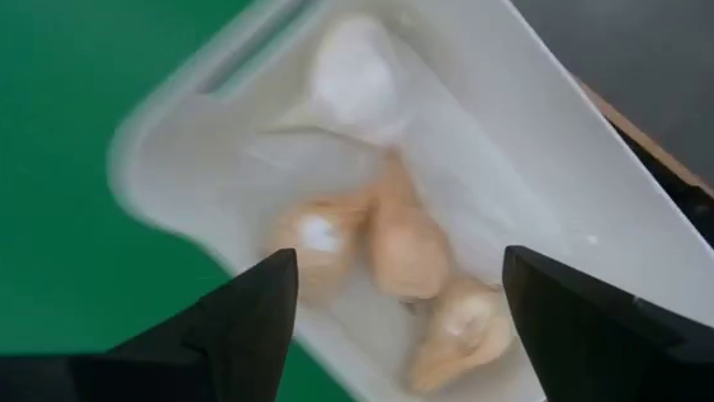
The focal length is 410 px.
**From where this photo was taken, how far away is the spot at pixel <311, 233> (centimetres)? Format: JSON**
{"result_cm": 19.4}

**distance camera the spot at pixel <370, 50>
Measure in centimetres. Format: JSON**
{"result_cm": 18.0}

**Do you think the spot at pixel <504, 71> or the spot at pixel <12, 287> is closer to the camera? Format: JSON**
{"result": "spot at pixel <504, 71>"}

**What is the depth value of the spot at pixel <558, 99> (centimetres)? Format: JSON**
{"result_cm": 16.3}

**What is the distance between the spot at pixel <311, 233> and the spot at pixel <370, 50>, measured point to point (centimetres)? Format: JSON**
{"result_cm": 8.7}

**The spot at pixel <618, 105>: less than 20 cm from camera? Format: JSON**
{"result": false}

